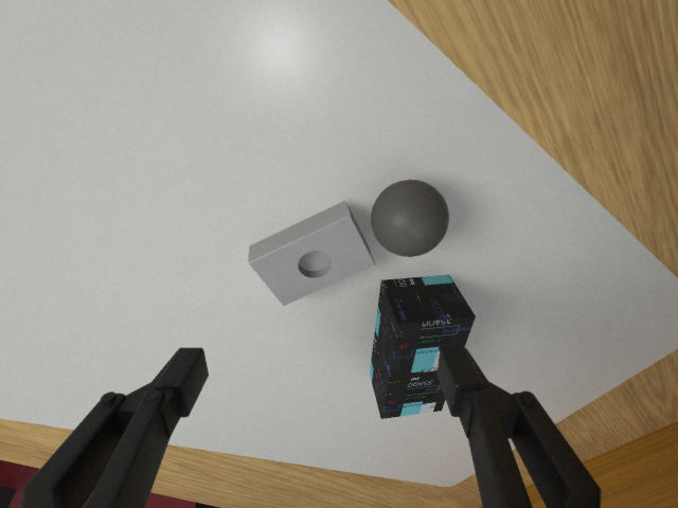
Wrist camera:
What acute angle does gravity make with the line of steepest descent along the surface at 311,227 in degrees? 1°
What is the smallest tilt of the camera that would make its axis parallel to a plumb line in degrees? 38°
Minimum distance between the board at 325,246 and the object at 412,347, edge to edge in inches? 1.1 inches
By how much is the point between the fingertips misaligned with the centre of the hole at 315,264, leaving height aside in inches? 0.3 inches
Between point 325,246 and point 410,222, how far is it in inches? 1.9 inches
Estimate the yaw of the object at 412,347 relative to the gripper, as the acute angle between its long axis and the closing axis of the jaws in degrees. 88°
